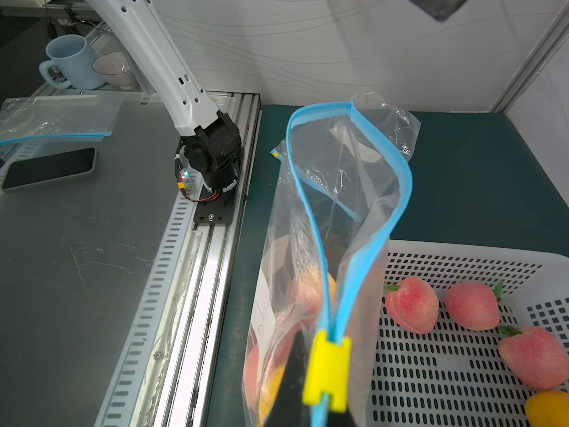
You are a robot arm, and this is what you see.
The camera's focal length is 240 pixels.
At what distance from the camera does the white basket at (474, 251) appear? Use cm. approx. 32.4cm
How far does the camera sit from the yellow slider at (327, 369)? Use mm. approx. 72mm
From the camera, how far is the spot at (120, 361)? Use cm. approx. 36.9cm
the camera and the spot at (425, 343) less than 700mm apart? yes
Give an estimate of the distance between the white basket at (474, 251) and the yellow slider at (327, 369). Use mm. approx. 364mm
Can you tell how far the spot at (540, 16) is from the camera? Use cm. approx. 47.6cm
